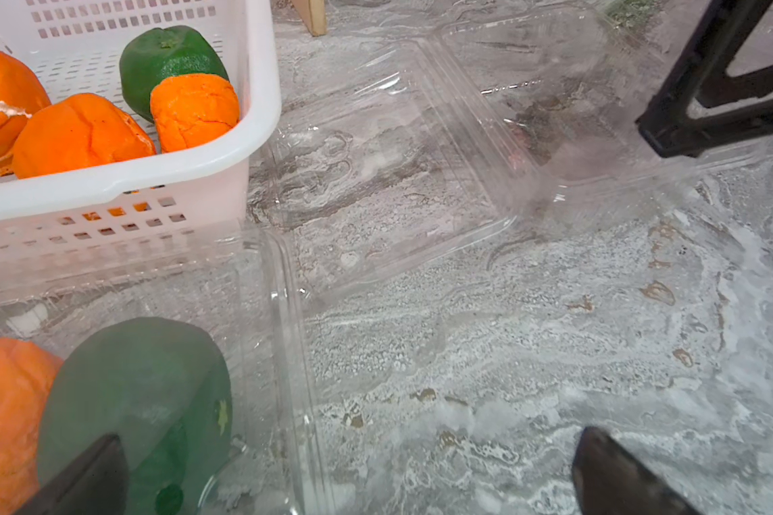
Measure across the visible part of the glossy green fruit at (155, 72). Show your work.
Real span ≈ 6.7 cm
Edges: (122, 91), (209, 43)
Apparent span = sqrt((209 - 122)^2 + (91 - 43)^2) = 99 px
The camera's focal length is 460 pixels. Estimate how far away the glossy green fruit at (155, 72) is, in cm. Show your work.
Distance from the camera = focal length * real span / apparent span = 460 * 6.7 / 99 = 31.1 cm
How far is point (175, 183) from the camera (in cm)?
18.5
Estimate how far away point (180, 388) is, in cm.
16.0
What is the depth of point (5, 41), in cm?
40.8
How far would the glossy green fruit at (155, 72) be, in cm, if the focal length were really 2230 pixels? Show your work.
Distance from the camera = focal length * real span / apparent span = 2230 * 6.7 / 99 = 150.9 cm
